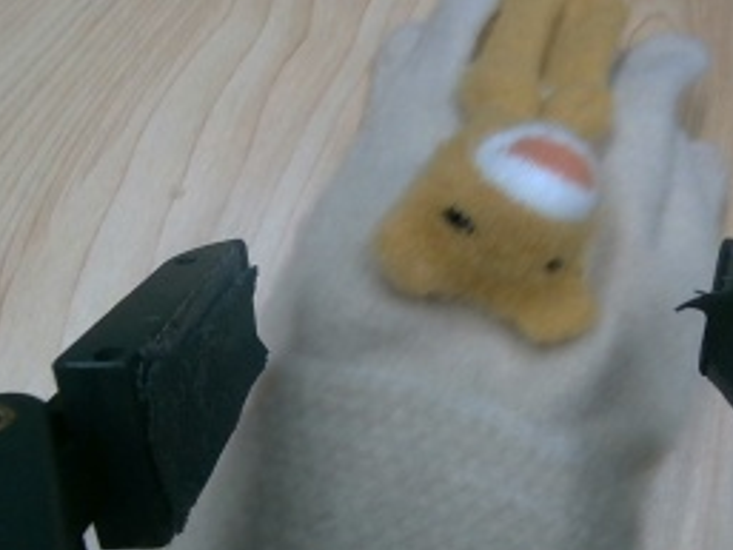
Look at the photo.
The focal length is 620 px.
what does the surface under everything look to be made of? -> It looks like light wood with a visible grain.
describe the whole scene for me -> A pale grey-beige knit glove lies on a light wood-grain surface, with a fuzzy mustard-brown bear figure on it. The bear has dark eyes and a white muzzle with an orange-pink patch, and its head points toward the cuff. Black gripper jaws show at the left and right edges, and the image is a bit blurry.
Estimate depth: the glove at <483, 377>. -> approximately 9.8 centimetres
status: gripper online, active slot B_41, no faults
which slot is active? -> The active slot is B_41.
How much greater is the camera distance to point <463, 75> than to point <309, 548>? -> approximately 5.9 centimetres
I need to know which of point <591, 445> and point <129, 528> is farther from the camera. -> point <591, 445>
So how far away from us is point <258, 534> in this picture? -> approximately 9.0 centimetres
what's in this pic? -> A light knit glove with a brown bear figure on it, lying on a wood-grain surface between two black gripper jaws.
